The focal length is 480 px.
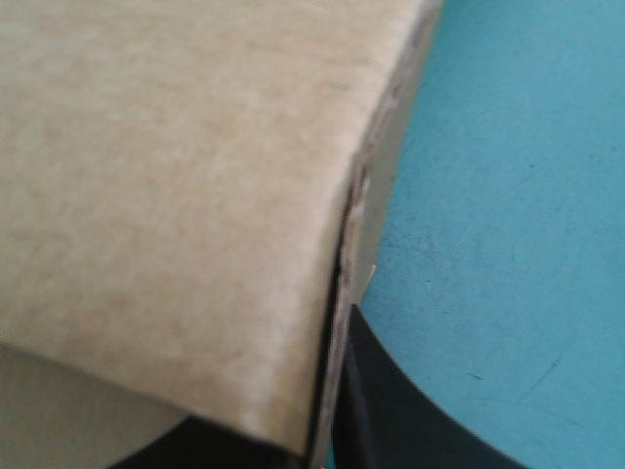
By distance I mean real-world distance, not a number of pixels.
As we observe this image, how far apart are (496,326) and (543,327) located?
0.022 m

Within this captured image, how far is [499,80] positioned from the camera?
0.961 ft

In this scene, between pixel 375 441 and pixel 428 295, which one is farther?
pixel 428 295

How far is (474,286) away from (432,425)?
19.1cm

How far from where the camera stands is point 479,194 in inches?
10.54

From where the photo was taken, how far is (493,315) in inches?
9.61

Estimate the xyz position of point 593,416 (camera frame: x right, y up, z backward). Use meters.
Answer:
(0.130, -0.095, -0.224)

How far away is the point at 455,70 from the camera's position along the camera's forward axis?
298mm

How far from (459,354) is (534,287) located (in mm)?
52

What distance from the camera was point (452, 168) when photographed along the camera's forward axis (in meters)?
0.275

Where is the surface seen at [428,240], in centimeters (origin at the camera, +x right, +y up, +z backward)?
(6.3, -1.6, -26.0)

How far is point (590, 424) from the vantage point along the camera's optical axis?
22.3 centimetres

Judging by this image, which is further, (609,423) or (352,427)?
(609,423)

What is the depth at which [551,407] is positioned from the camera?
22.7 cm

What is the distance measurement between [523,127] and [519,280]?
3.59 inches

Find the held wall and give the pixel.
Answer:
[195, 195]

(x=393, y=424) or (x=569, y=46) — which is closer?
(x=393, y=424)

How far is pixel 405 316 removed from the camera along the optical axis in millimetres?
247
